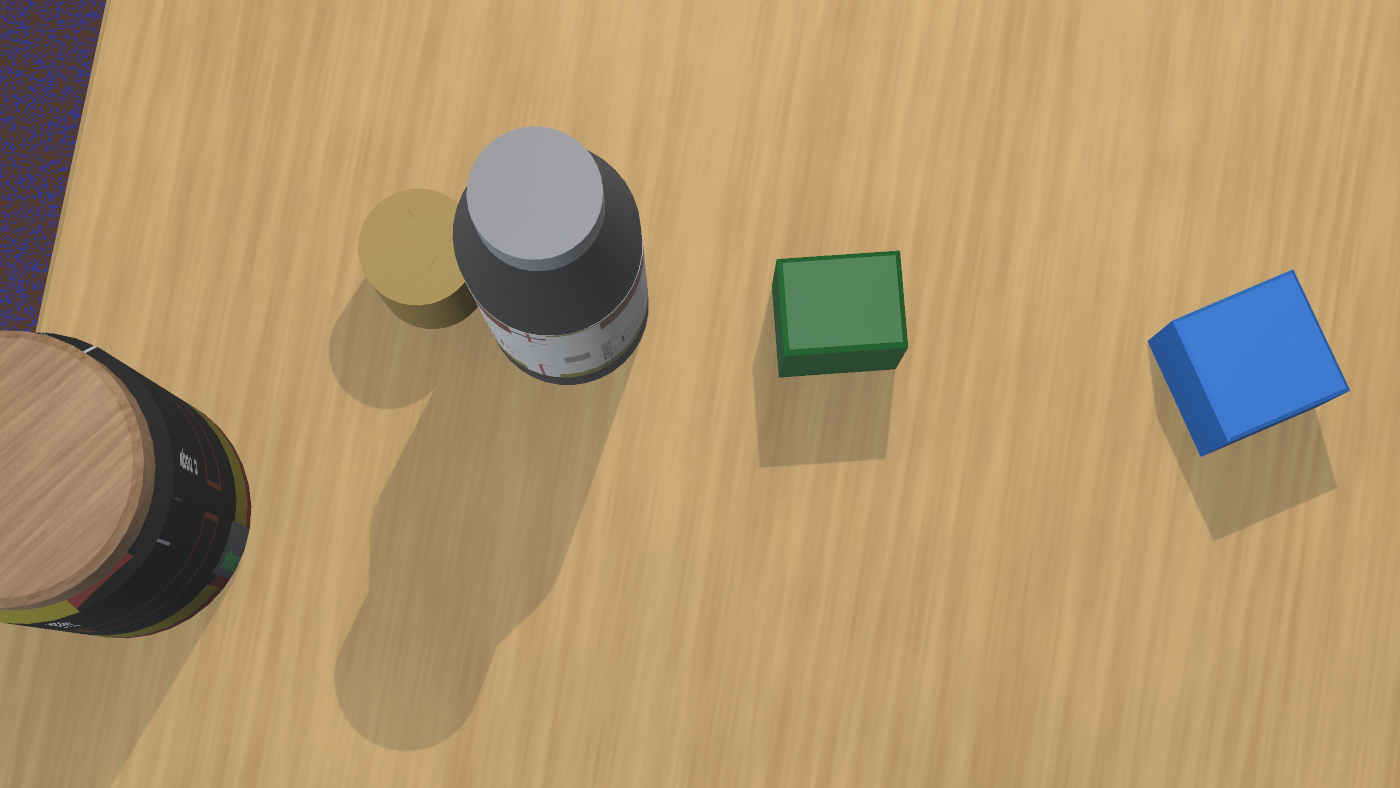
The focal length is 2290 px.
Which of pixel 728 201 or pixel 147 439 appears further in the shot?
pixel 728 201

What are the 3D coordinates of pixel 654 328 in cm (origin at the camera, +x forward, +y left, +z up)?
(63.9, 1.3, 1.8)

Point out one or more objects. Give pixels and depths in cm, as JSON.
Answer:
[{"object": "cylinder", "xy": [416, 259], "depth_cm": 60.4}, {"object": "bottle", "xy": [553, 255], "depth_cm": 50.1}]

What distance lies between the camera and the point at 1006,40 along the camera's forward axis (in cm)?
65.1

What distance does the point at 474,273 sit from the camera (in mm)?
536

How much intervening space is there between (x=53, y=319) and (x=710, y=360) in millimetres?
184

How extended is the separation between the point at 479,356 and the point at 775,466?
0.288 ft

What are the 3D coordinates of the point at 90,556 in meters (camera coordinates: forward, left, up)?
(0.510, 0.136, -0.036)

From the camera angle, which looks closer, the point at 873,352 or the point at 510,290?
the point at 510,290

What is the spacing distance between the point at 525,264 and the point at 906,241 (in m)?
0.168

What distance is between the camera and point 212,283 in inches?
25.23

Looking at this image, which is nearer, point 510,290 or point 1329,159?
point 510,290

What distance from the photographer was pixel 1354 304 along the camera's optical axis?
2.103 ft

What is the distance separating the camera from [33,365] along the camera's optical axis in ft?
1.692

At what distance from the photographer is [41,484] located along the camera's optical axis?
51.2 cm

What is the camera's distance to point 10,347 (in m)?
0.516

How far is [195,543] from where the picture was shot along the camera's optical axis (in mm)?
567

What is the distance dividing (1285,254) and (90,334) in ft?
1.100
